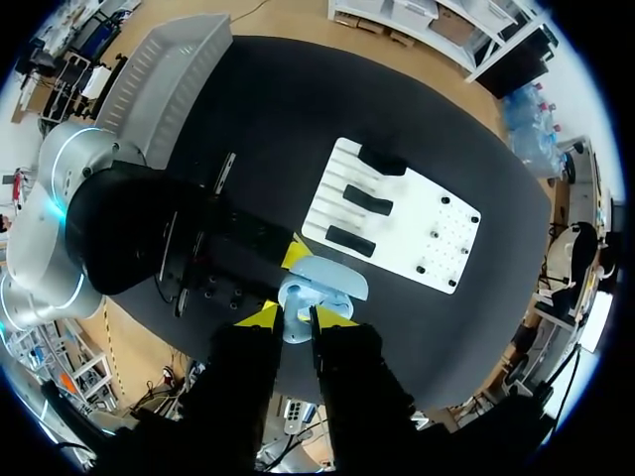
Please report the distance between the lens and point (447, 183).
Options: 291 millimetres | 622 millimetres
291 millimetres
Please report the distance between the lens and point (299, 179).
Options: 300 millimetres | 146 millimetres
300 millimetres
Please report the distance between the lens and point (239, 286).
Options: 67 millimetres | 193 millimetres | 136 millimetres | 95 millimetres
136 millimetres
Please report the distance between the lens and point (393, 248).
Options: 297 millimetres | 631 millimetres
297 millimetres
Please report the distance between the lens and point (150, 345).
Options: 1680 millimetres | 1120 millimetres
1120 millimetres
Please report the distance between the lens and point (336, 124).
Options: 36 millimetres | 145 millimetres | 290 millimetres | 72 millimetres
290 millimetres
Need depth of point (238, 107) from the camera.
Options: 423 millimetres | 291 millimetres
291 millimetres
